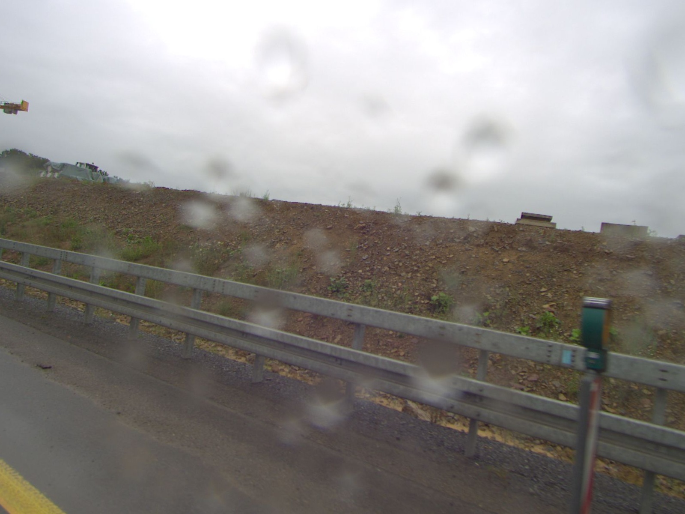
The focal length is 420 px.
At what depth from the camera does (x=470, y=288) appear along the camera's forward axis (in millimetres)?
10716

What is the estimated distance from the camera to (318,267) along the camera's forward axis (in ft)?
43.1

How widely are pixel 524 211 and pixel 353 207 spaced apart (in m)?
6.37

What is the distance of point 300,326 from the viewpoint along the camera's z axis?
35.3 ft

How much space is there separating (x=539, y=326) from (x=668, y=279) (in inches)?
133

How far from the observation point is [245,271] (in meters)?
13.4

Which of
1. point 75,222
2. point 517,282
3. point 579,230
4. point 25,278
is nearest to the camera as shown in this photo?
point 25,278

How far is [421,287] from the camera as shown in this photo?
1120cm

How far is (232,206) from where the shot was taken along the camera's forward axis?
19160 mm

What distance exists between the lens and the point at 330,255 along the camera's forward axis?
13.6 meters

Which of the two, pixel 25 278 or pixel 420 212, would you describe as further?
pixel 420 212

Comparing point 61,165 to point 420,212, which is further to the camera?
point 61,165

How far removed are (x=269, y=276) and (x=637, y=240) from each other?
9.85 metres

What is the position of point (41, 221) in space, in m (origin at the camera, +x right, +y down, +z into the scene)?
(-15.68, -1.78, 22.41)

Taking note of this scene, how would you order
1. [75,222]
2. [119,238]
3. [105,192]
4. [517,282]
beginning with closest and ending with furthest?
[517,282] → [119,238] → [75,222] → [105,192]

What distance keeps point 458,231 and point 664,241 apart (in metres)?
5.30

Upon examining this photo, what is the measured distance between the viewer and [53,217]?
22.6m

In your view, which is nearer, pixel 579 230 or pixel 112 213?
pixel 579 230

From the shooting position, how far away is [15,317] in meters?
7.02

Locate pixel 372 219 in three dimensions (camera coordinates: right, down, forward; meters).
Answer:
(1.09, -1.28, 15.27)

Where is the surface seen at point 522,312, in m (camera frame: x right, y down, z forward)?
(4.12, 1.22, 9.52)

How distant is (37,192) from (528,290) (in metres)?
30.0

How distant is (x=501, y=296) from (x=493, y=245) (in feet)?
8.32
